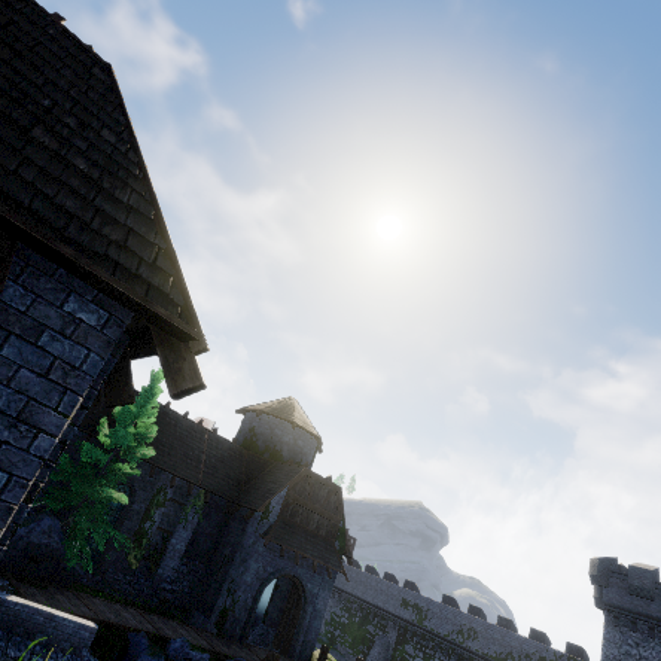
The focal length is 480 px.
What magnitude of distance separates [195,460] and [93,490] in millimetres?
7664

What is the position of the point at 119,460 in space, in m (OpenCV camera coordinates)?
(-10.85, 6.61, 23.54)

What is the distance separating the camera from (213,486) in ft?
86.9

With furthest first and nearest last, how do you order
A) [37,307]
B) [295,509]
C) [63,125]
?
[295,509] > [63,125] > [37,307]

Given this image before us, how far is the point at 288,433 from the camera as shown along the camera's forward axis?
31.2 m

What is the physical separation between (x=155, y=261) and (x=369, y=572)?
61975 millimetres

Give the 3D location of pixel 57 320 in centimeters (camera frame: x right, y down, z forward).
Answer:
(-234, -9, 383)

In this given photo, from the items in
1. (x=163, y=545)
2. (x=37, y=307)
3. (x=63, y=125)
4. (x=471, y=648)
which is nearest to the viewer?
(x=37, y=307)

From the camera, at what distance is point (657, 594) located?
1346 inches

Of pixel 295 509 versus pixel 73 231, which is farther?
pixel 295 509

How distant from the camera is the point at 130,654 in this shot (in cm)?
1726

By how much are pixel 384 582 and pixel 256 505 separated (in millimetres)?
32239

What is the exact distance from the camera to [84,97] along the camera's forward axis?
4.96m

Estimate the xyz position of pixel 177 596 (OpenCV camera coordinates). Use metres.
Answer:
(-8.08, 13.78, 24.59)

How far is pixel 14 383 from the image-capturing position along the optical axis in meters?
3.58

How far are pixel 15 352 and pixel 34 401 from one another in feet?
1.40

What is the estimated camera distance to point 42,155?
3.89 metres

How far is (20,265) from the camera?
369cm

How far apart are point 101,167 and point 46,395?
230 centimetres

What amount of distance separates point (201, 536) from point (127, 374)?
24.1 meters

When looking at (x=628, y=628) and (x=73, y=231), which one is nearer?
(x=73, y=231)

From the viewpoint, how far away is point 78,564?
19309 mm

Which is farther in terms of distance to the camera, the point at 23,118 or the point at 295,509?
the point at 295,509
